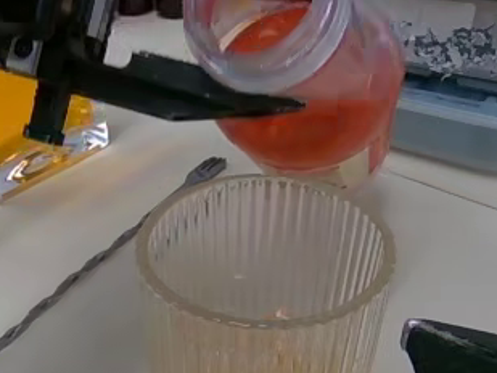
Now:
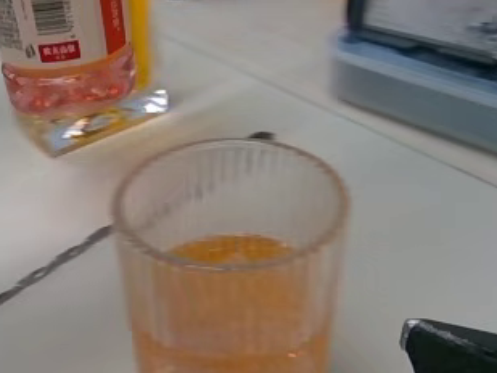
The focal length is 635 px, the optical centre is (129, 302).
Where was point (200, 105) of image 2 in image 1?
[140, 134]
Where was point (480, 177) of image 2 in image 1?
[435, 186]
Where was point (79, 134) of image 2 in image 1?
[20, 176]
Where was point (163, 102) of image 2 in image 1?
[104, 135]
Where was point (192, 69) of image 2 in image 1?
hidden
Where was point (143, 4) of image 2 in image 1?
hidden
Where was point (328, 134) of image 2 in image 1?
hidden
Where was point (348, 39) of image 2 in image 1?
hidden
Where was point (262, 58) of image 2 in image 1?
hidden
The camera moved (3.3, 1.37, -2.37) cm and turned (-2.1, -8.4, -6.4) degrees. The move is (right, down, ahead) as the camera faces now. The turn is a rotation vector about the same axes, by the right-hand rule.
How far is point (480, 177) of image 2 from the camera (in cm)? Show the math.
In image 1: (435, 186)
Lens distortion: too large to triangulate
Estimated depth ≈ 33.2 cm
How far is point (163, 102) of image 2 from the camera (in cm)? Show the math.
In image 1: (104, 135)
Lens distortion: small
Without the rotation = (104, 135) rotated by (2.1, 8.4, 6.4) degrees = (218, 112)
Shift in x = 218 - 163 = 55 px
Pixels from centre = 218 - 129 = 89 px
Depth = (focal length · move right - pixels from centre · move ahead) / shift = (635 · 3.3 - 89 · (-2.37)) / 55 = (2095.5 - (-210.93)) / 55 = 2306.43 / 55 = 41.9 cm
